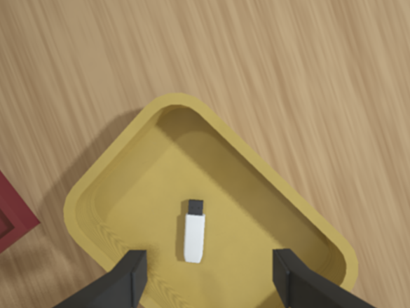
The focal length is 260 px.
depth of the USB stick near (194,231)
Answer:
Roughly 8.2in
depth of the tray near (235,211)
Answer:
Roughly 8.4in
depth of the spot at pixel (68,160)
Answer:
Roughly 8.7in
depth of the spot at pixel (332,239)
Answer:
Roughly 7.1in
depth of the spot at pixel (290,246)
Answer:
Roughly 8.4in
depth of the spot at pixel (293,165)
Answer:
Roughly 8.2in
